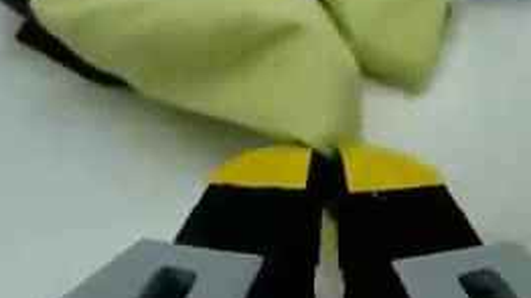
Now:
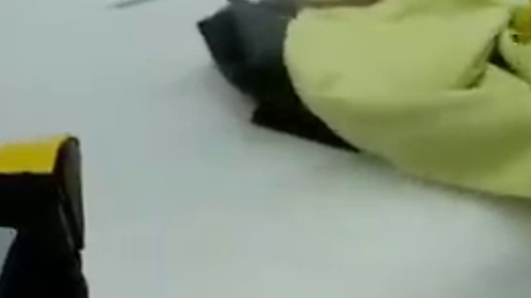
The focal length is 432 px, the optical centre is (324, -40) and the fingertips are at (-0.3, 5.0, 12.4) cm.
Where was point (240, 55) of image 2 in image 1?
out of view
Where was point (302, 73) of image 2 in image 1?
out of view
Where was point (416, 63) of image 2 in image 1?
out of view
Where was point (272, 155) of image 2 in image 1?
[20, 77]
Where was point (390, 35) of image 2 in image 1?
out of view
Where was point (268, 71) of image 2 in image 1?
out of view
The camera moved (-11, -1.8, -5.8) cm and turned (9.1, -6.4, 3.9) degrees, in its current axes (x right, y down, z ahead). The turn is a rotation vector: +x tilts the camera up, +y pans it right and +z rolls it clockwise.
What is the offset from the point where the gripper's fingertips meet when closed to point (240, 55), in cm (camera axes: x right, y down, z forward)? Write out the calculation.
Match in image 1: out of view, so can't triangulate
Estimated depth: about 27.7 cm
Right of the camera: about -5.6 cm
Down from the camera: about 6.3 cm
Offset = (right, down, depth) - fingertips = (-5.6, 6.3, 27.7) - (-0.3, 5.0, 12.4) = (-5.3, 1.3, 15.3) cm
Would the fingertips close on that exact spot? no
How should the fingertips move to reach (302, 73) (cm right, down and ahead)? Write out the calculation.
Match in image 1: out of view, so can't triangulate
Estimated depth: about 25.1 cm
Right of the camera: about -1.3 cm
Down from the camera: about 6.8 cm
Offset = (right, down, depth) - fingertips = (-1.3, 6.8, 25.1) - (-0.3, 5.0, 12.4) = (-1.0, 1.8, 12.7) cm
Would the fingertips close on that exact spot? no
